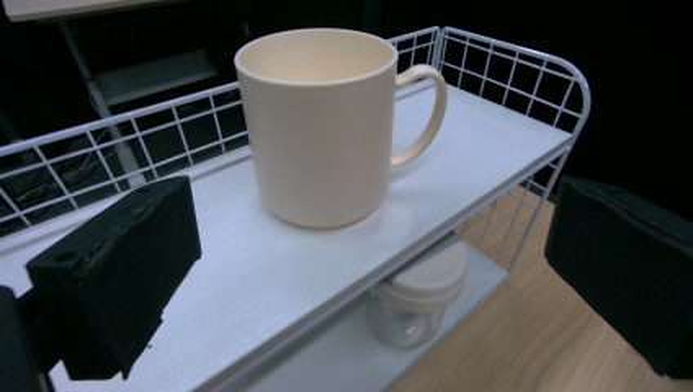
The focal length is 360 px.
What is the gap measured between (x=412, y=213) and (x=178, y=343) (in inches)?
5.59

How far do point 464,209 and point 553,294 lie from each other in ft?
0.90

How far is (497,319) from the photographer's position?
38.7 cm

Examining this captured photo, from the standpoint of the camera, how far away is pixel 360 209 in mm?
204

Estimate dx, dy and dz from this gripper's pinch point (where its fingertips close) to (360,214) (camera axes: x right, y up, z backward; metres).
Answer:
(-0.002, -0.009, -0.095)

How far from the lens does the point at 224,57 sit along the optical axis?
5.615 ft

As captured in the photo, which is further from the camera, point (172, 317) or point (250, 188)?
point (250, 188)

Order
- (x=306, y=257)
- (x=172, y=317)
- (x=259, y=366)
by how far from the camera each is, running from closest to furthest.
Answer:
(x=172, y=317), (x=306, y=257), (x=259, y=366)

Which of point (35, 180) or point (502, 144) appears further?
point (35, 180)

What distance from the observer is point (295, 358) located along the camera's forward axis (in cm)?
34.2

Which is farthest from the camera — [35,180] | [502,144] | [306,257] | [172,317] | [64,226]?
[35,180]

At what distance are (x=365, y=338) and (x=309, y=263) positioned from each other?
20.2 cm

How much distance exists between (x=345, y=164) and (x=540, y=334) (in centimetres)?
32.8

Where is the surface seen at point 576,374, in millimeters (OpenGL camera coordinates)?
(224, -175, -344)

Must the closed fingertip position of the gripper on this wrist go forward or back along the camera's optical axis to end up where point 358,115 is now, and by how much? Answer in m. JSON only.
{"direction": "forward", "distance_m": 0.053}

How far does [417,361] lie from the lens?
1.141 ft

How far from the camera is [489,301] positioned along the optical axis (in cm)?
40.5

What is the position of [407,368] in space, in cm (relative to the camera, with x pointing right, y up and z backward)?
(5.8, -16.4, -33.7)

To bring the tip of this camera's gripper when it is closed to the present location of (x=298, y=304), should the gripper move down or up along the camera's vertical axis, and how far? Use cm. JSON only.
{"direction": "down", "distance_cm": 5.0}

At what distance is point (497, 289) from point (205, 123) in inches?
73.42

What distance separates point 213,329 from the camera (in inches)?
6.37

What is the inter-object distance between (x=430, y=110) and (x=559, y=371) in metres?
0.28

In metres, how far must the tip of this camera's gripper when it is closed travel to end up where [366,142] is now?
0.07

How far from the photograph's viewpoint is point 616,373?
345mm

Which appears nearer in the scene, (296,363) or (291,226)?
(291,226)

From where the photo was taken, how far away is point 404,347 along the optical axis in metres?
0.34

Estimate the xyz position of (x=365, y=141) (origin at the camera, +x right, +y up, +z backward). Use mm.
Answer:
(9, 27, -176)
